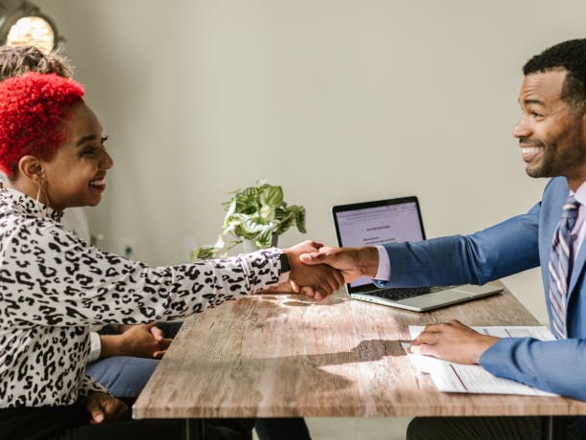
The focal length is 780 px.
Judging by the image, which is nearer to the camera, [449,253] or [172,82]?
[449,253]

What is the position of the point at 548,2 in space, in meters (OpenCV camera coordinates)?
(1.22, -1.04, 3.66)

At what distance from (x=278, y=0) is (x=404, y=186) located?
3.57ft

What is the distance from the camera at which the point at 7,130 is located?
1.56m

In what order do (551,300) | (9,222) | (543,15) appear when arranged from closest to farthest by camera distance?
(9,222), (551,300), (543,15)

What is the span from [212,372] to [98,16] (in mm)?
2738

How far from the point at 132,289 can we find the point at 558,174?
0.94m

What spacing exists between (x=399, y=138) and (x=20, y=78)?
245 centimetres

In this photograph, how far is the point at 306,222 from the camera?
3886mm

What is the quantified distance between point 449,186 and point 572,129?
2.21 metres

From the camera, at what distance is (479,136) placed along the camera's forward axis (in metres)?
3.78

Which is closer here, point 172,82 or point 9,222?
point 9,222

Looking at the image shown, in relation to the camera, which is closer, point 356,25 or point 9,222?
point 9,222

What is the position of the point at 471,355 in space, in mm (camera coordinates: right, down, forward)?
(343, 260, 1481)

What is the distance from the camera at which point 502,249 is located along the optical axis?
79.1 inches

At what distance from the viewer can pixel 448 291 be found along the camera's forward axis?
7.01 ft

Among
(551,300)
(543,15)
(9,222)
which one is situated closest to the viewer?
(9,222)

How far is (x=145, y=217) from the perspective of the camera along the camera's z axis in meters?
3.96

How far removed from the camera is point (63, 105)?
161cm

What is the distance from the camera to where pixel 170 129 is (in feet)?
12.7

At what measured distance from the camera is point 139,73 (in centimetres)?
383

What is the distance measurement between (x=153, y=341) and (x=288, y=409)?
1018 mm

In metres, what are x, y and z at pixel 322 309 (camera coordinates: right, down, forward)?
(0.08, 0.23, 2.00)
